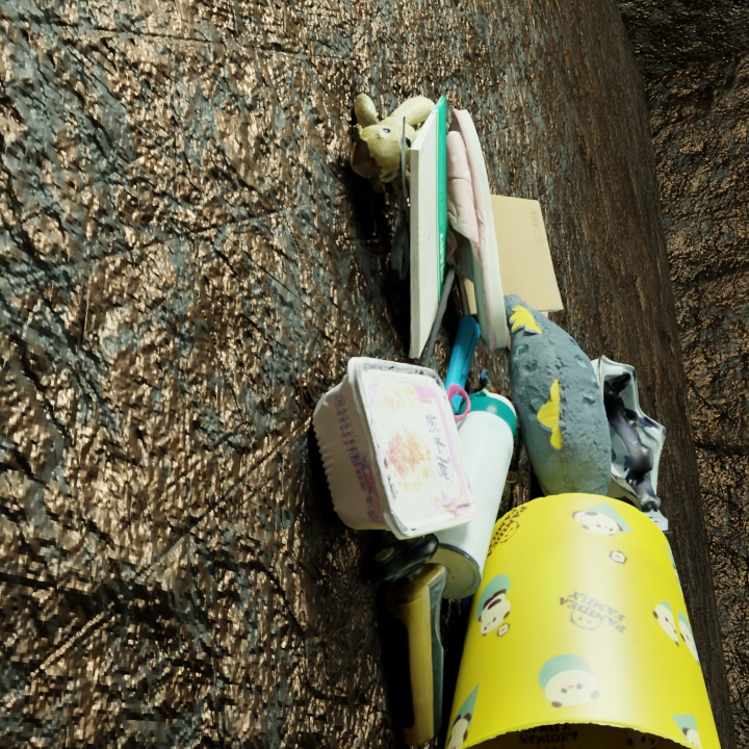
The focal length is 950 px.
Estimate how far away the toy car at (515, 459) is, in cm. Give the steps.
Opposite edges: (516, 414), (499, 517)
Real size across the view ≈ 11.4 cm
Size in pixels = √((516 - 499)² + (517 - 414)²) = 104 px
Distance from the camera = focal length × real size / size in pixels = 950 × 11.4 / 104 = 104.1 cm
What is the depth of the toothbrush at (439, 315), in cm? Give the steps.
Opposite edges: (452, 267), (423, 363)
Real size across the view ≈ 9.9 cm
Size in pixels = √((452 - 423)² + (363 - 267)²) = 100 px
Distance from the camera = focal length × real size / size in pixels = 950 × 9.9 / 100 = 94.0 cm
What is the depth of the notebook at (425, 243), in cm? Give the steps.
Opposite edges: (428, 116), (426, 341)
Real size across the view ≈ 21.5 cm
Size in pixels = √((428 - 426)² + (341 - 116)²) = 225 px
Distance from the camera = focal length × real size / size in pixels = 950 × 21.5 / 225 = 90.8 cm
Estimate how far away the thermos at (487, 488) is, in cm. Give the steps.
Opposite edges: (495, 392), (453, 599)
Real size across the view ≈ 19.8 cm
Size in pixels = √((495 - 453)² + (599 - 392)²) = 211 px
Distance from the camera = focal length × real size / size in pixels = 950 × 19.8 / 211 = 89.1 cm
